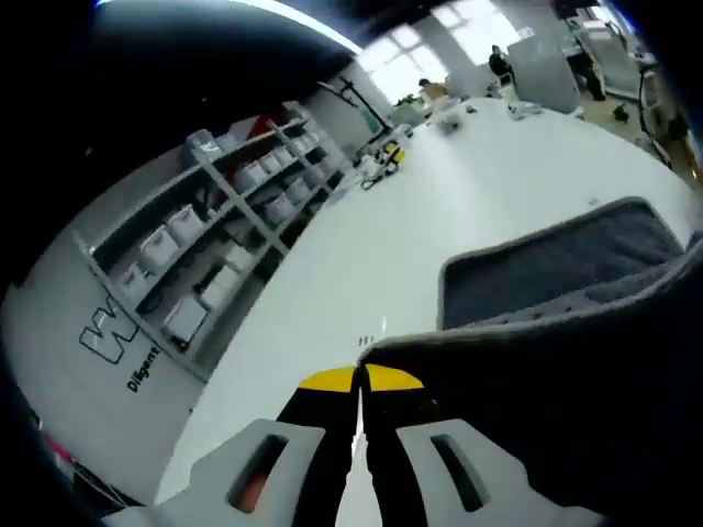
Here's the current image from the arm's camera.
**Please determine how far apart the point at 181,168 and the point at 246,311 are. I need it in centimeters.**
Close to 207.1 cm.

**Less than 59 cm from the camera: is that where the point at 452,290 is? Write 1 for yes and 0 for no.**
1

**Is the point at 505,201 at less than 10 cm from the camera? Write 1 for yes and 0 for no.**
0

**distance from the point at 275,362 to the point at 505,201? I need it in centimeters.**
They're about 52.6 cm apart.

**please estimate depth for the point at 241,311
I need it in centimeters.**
Estimated at 232.1 cm.

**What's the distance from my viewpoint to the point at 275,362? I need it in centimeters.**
It's about 42.4 cm away.

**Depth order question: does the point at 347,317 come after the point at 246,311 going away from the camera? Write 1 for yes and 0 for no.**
0

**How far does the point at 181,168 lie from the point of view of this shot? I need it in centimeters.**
I'd say 223.6 cm.

